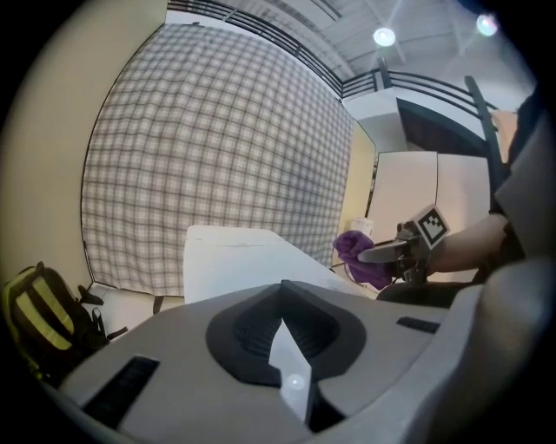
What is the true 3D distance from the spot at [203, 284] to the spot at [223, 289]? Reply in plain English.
I get 4.0 centimetres.
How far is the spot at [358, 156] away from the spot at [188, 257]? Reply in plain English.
It comes to 176.8 centimetres.
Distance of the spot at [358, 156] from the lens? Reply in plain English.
Approximately 131.8 centimetres.
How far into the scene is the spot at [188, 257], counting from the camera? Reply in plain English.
27.7 centimetres or so.
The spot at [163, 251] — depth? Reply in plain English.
53.1 centimetres, roughly.
